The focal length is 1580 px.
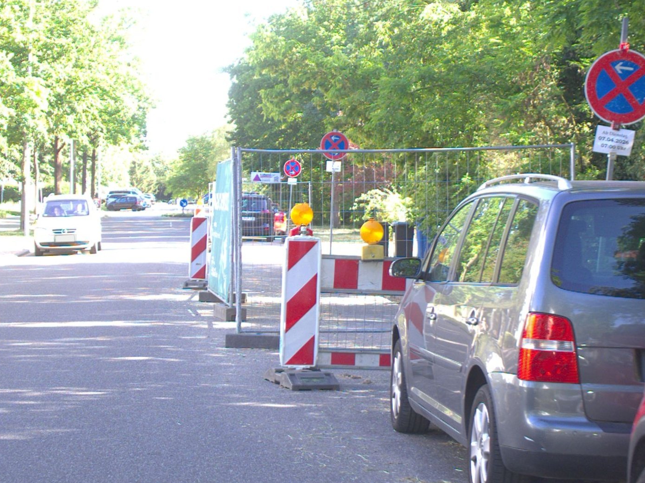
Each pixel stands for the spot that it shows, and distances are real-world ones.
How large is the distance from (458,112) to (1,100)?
27.6 metres

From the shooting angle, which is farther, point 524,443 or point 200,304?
point 200,304

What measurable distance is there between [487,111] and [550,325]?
15341 millimetres

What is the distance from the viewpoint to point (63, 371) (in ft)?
45.3

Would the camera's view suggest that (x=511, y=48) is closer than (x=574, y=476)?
No

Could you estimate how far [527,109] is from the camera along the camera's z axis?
20061 mm

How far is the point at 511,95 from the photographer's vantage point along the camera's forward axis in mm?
21806

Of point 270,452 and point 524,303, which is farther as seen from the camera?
point 270,452

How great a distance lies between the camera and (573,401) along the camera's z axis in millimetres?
7016

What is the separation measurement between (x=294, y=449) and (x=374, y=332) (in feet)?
28.8

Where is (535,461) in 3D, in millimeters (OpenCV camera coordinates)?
(952, 978, 7132)

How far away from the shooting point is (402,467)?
9158 millimetres

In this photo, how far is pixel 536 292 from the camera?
7.23 m

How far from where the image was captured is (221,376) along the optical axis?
44.0ft

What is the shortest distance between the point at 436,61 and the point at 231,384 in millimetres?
12355

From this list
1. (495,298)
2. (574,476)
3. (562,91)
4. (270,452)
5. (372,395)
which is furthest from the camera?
(562,91)

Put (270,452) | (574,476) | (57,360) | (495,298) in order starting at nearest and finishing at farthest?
(574,476), (495,298), (270,452), (57,360)

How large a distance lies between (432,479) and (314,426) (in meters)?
1.97

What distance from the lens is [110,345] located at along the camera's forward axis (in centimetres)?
1617

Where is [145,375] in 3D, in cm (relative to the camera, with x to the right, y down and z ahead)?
(-150, 113, 1342)

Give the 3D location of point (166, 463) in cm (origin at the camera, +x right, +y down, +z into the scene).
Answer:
(-88, 124, 892)

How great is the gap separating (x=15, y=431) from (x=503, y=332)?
13.6 feet

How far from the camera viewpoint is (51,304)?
2245 cm
